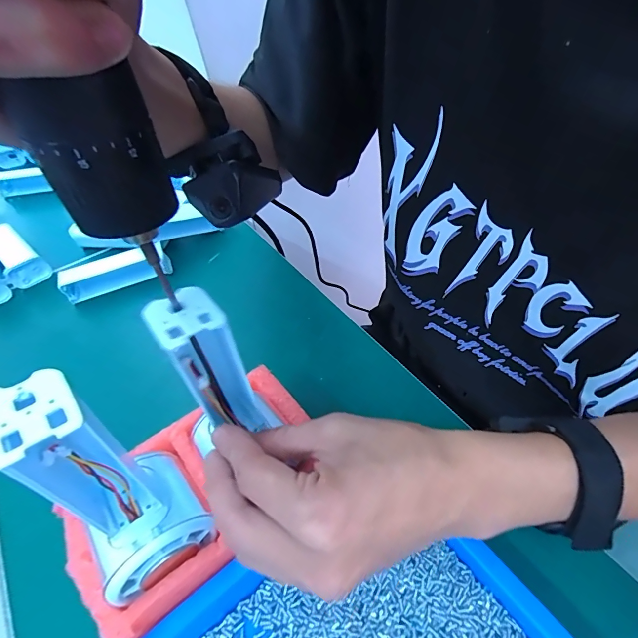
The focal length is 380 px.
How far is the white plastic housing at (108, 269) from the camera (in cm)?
40.2
